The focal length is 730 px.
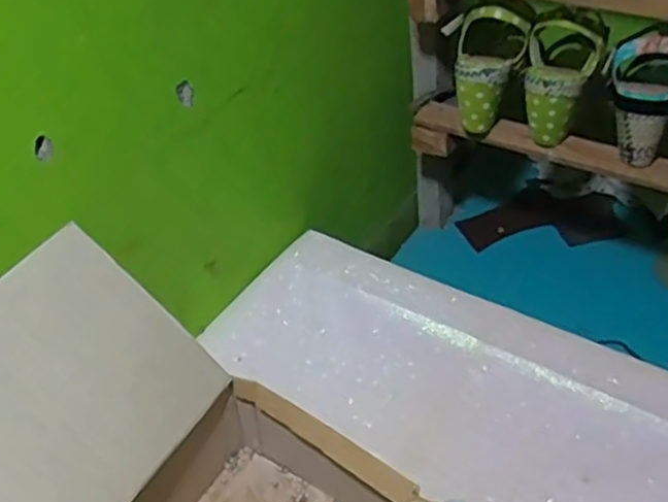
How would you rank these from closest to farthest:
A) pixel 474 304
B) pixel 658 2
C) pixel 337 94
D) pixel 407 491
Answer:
pixel 407 491 → pixel 658 2 → pixel 474 304 → pixel 337 94

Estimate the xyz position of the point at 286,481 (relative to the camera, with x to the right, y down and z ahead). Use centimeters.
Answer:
(-4.3, 20.8, 67.4)

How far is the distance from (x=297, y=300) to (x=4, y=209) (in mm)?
357

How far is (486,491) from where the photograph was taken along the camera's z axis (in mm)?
648

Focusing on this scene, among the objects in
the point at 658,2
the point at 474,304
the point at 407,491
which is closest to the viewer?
the point at 407,491

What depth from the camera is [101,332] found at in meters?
0.59

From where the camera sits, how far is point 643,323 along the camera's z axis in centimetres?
95.8

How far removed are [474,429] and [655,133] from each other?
35.3 cm

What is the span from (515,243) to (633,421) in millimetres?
422

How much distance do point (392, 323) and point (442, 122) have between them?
27.6 cm

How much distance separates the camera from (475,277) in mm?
1061

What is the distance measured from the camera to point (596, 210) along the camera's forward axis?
1148 millimetres

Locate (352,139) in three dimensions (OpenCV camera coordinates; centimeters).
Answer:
(2.4, -15.0, 97.7)

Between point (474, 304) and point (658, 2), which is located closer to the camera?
point (658, 2)

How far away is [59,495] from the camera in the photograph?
0.55 m

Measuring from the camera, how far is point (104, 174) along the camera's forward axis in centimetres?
63.1

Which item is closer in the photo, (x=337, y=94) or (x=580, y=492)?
(x=580, y=492)

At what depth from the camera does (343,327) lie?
2.614 ft

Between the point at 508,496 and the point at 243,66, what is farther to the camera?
the point at 243,66

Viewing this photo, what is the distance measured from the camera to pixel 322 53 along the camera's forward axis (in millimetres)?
883

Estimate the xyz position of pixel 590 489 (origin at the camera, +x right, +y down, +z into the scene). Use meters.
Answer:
(0.224, 0.208, 0.649)

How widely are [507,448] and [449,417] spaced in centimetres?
6.0

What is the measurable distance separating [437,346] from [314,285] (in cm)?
16.5
